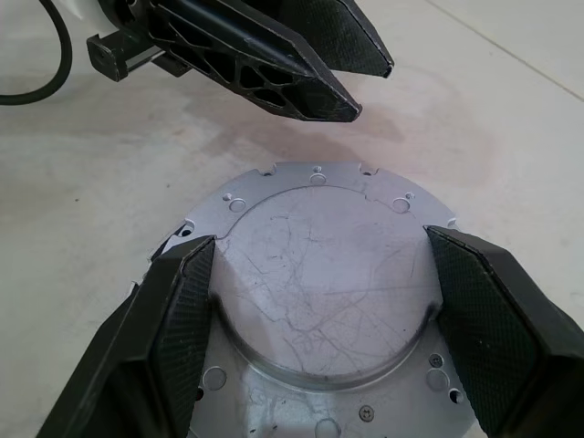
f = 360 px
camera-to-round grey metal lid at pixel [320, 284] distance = 92 mm
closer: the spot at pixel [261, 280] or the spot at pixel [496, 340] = The spot at pixel [496, 340]
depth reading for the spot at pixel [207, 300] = 89 mm
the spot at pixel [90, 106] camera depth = 178 mm
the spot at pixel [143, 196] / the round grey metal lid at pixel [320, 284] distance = 96 mm
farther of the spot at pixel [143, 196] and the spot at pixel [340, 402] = The spot at pixel [143, 196]
